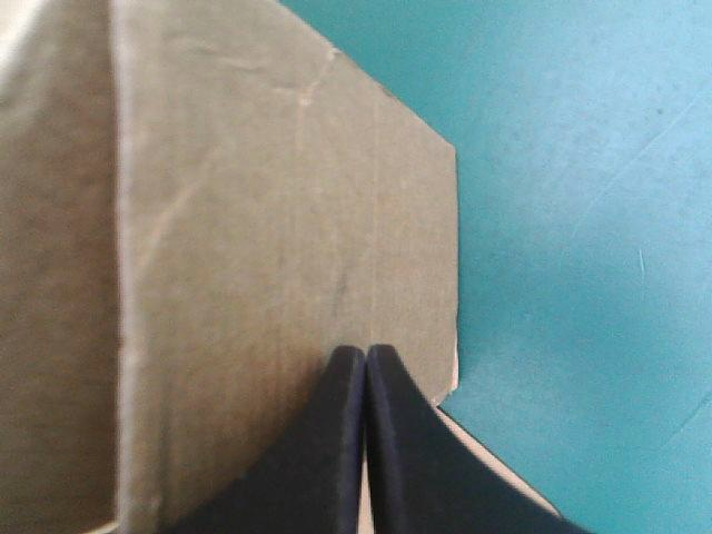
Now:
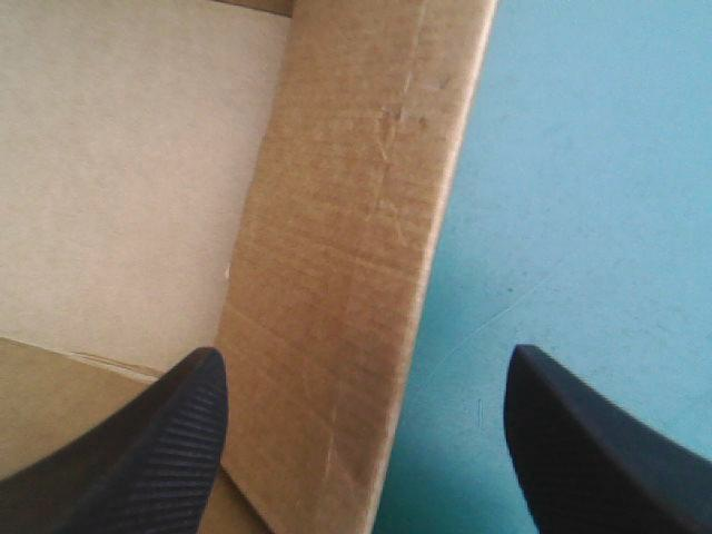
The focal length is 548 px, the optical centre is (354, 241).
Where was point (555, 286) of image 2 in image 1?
out of view
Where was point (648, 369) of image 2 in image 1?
out of view
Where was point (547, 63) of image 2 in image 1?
out of view
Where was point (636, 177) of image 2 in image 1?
out of view
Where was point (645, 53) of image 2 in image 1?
out of view
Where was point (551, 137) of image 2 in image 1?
out of view
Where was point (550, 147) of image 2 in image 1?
out of view
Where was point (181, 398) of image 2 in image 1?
on the gripper
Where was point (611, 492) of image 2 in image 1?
on the gripper
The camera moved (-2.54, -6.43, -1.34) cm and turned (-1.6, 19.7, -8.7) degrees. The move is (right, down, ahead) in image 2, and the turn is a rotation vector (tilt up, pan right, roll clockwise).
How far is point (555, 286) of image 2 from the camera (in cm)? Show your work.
Match in image 1: out of view, so can't triangulate
Estimated depth ≈ 24.8 cm
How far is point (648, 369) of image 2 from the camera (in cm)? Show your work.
Match in image 1: out of view, so can't triangulate
Estimated depth ≈ 24.5 cm
